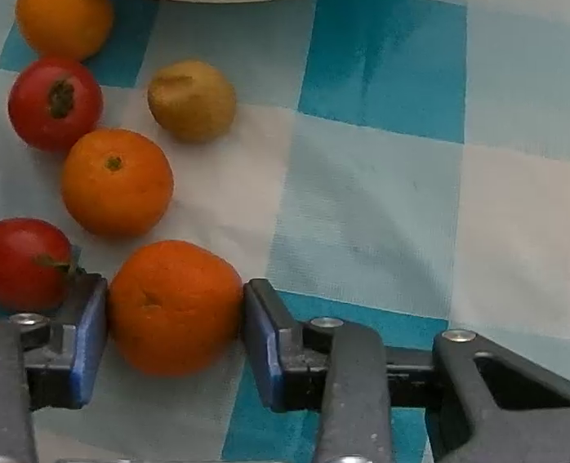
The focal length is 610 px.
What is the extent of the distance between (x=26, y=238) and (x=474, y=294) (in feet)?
0.42

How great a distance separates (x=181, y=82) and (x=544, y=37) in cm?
13.3

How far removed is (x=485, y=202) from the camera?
18.2 centimetres

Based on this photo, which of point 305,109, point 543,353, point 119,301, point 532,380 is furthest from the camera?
point 305,109

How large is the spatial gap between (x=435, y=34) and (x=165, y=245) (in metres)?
0.13

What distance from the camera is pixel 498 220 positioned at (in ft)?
0.59

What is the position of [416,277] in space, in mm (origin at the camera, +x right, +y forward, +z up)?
(39, 176, -14)

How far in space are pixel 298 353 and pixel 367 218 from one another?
0.272 ft

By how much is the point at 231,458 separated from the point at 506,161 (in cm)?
12.2

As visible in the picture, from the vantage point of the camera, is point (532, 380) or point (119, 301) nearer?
point (532, 380)

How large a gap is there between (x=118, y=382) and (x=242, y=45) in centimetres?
11.7

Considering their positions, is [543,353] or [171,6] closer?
[543,353]

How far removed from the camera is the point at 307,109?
192 millimetres

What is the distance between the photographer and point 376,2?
0.20 m

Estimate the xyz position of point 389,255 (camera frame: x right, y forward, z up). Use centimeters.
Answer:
(3.1, 17.8, -0.7)

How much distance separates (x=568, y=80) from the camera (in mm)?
195

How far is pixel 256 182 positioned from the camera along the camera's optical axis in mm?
184

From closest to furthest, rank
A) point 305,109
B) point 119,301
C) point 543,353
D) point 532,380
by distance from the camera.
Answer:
1. point 532,380
2. point 119,301
3. point 543,353
4. point 305,109

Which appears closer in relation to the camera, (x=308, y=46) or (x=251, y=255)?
(x=251, y=255)

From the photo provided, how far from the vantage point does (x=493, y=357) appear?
0.09m

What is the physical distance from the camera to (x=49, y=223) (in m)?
0.18

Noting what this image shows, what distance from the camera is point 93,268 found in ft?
0.57

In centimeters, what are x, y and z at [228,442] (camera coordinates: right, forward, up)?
(-1.4, 16.1, -5.9)
